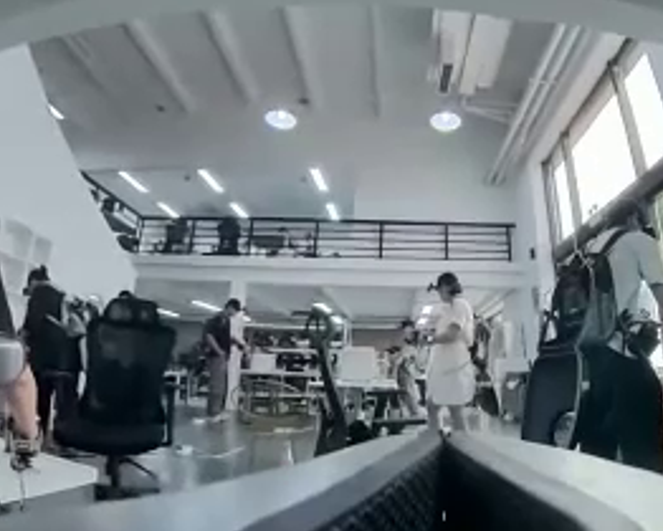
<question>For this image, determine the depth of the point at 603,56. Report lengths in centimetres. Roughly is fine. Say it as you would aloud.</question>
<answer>Three hundred sixty-five centimetres.</answer>
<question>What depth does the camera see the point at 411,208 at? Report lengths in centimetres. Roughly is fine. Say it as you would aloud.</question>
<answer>Seven hundred thirty-two centimetres.</answer>
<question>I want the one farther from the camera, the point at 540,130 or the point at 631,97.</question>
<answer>The point at 540,130.</answer>
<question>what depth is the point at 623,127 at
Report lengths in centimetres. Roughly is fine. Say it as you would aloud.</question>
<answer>Three hundred fifty-three centimetres.</answer>
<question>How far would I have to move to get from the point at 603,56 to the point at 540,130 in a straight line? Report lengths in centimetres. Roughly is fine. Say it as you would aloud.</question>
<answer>One hundred eighty-seven centimetres.</answer>
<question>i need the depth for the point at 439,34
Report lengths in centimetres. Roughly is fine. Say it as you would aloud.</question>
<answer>Four hundred seventy-seven centimetres.</answer>
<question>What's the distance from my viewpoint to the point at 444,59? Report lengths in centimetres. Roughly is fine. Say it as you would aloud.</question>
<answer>Four hundred seventy-nine centimetres.</answer>
